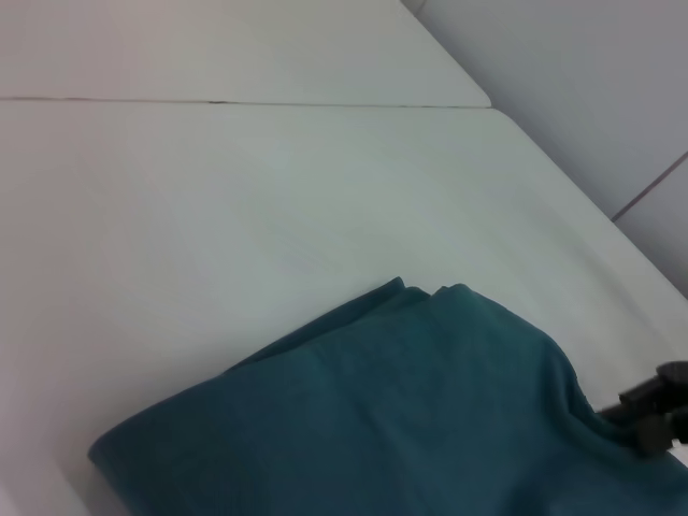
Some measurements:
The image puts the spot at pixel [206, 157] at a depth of 0.43 metres.
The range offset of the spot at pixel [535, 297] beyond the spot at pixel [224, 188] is 0.13 metres.
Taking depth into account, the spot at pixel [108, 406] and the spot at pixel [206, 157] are 0.20 metres apart.
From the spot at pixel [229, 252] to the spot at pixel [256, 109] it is 0.17 metres.
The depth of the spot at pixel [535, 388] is 0.40 metres.
